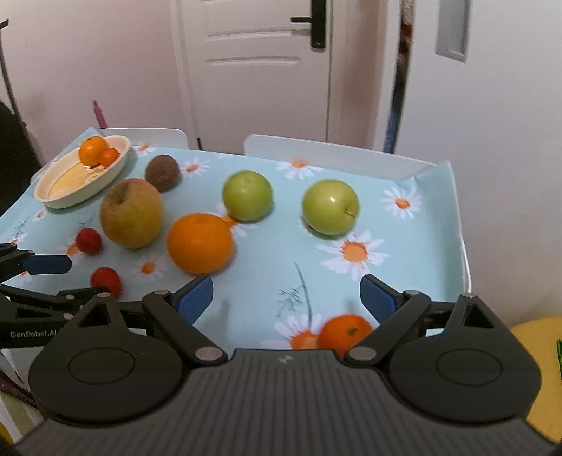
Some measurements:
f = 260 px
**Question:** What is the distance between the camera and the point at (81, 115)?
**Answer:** Around 0.74 metres.

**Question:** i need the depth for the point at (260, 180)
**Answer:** Approximately 0.26 metres.

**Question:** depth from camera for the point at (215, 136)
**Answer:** Close to 1.43 metres.

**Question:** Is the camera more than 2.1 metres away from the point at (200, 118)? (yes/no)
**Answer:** No

